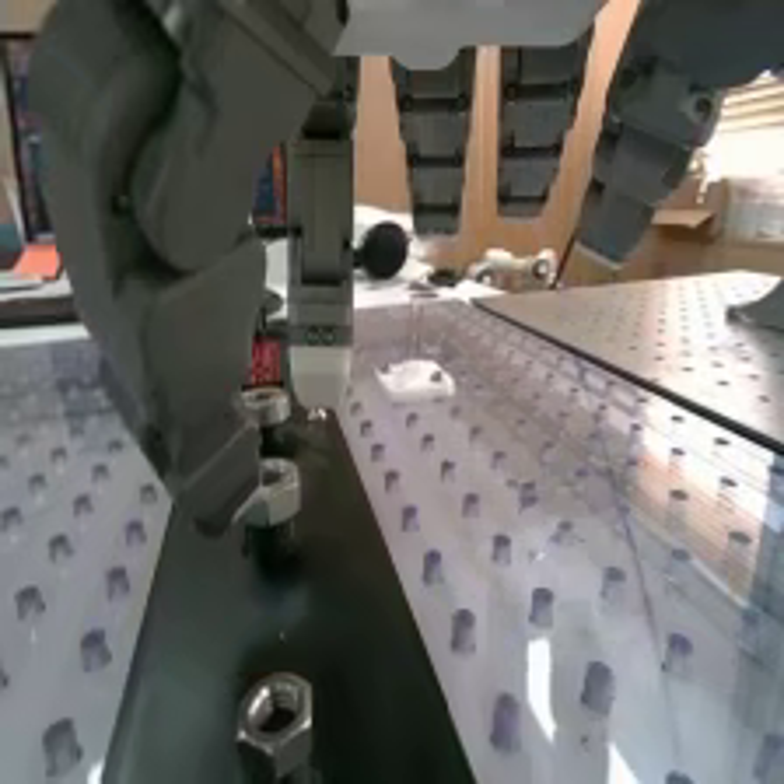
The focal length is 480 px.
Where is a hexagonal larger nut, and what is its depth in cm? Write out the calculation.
Location: (274, 719)
Edges: (239, 726), (309, 726)
Size in the image = 309 - 239 = 70 px
Physical size ≈ 1.2 cm
Depth = focal length × physical size / size in the image = 480 × 1.2 / 70 = 8.2 cm
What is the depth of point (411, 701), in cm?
10.2
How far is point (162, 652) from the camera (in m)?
0.11
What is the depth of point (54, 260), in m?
0.96
